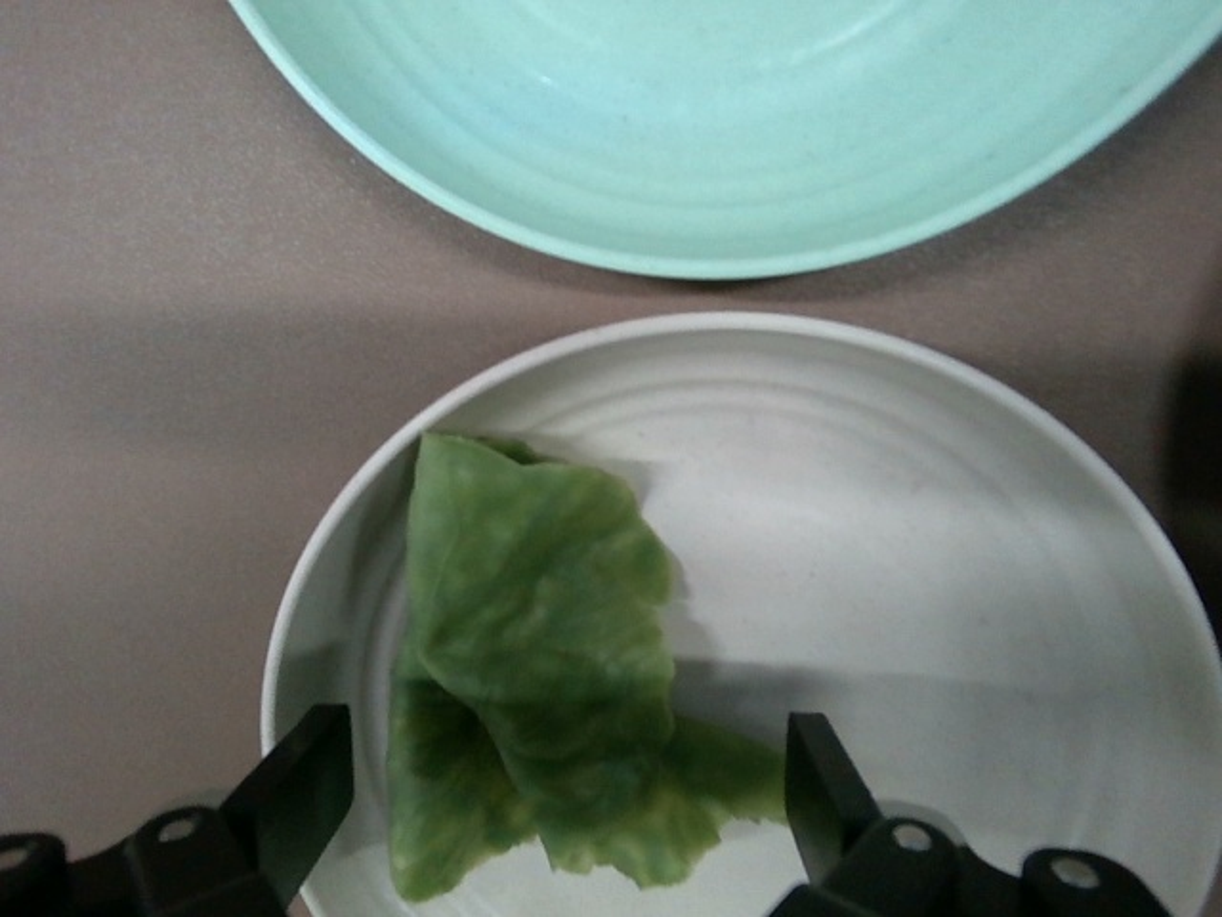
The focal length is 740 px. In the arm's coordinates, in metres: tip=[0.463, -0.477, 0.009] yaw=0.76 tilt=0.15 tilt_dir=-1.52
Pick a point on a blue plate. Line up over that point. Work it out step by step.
Blue plate: pixel (680, 138)
Where the gripper would land: (570, 746)
Error right in the picture: about 0.024 m
Error up in the picture: about 0.127 m
Picture right, in the arm's axes = (cos(yaw), sin(yaw)) = (cos(0.76), sin(0.76)) = (0.725, 0.689)
Picture up, in the arm's axes = (-sin(yaw), cos(yaw)) = (-0.689, 0.725)
Move = error right * picture right + error up * picture up = 0.024 * (0.725, 0.689) + 0.127 * (-0.689, 0.725) = (-0.070, 0.109) m
Goal = tip + move = (0.463, -0.477) + (-0.070, 0.109) = (0.393, -0.368) m
Length of the move = sqrt((-0.070)^2 + 0.109^2) = 0.130 m
Lined up already (within 0.02 m)? 0.130 >= 0.02, so no
